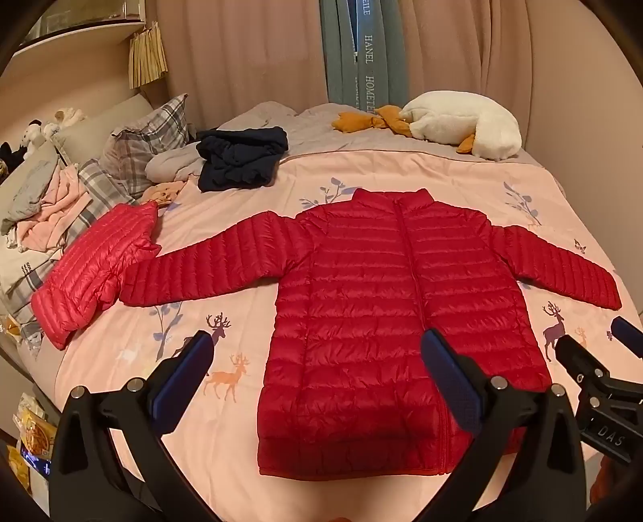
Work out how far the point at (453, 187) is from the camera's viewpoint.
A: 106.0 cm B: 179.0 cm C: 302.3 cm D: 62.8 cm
D
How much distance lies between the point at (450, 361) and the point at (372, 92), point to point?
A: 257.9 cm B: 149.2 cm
B
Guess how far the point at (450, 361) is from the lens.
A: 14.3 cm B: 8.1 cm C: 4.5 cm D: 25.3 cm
B
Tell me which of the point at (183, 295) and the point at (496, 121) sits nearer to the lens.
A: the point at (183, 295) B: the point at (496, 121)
A
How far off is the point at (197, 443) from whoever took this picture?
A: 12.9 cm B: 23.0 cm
B
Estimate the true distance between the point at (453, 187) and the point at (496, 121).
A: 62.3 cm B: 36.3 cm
B
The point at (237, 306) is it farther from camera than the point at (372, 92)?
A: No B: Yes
A
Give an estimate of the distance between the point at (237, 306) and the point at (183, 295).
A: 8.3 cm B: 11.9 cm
B
